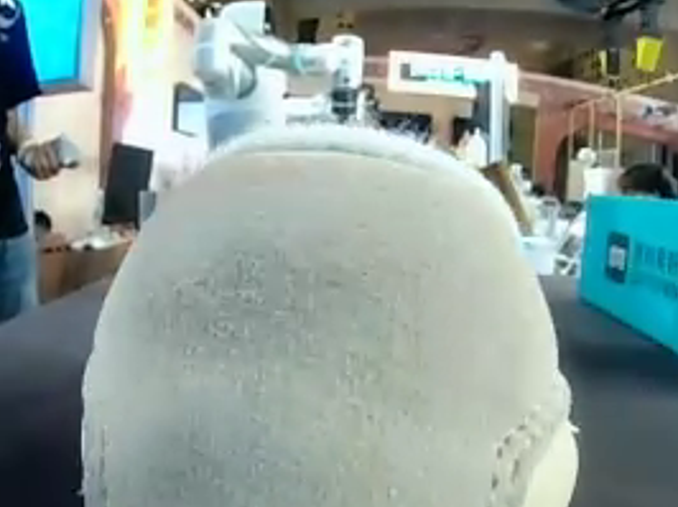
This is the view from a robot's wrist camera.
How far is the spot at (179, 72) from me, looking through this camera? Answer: Close to 510.1 centimeters.
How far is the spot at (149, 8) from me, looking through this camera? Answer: Close to 465.2 centimeters.
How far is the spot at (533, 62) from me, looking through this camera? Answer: Close to 632.6 centimeters.
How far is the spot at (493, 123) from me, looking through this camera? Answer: Close to 269.9 centimeters.
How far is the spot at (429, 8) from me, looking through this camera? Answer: Close to 638.6 centimeters.
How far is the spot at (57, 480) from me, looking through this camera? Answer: Close to 19.4 centimeters.
